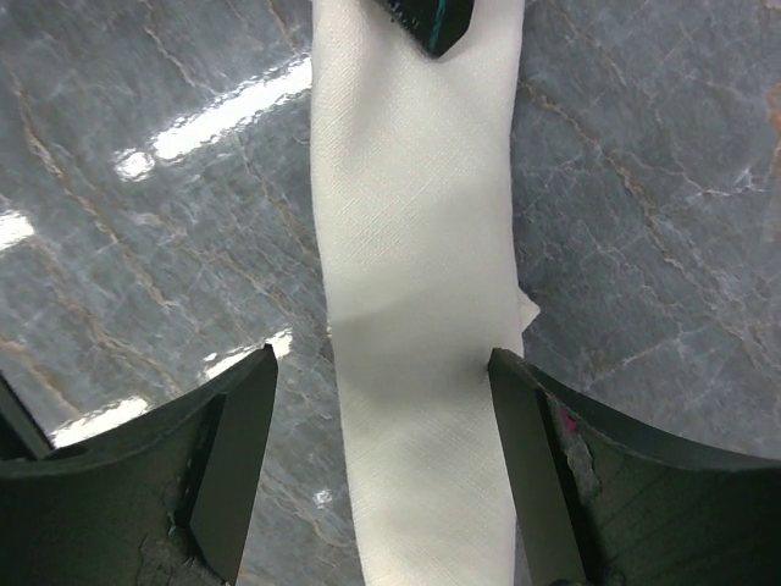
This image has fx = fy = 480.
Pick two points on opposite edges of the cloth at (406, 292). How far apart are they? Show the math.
Real size ~ 6.4 cm
Edge pixels: (325, 296), (517, 287)
Size in the image = sqrt((517 - 325)**2 + (296 - 287)**2) = 192 px
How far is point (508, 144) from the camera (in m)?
0.153
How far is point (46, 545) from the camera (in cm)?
5.4
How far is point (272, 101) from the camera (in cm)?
15.9
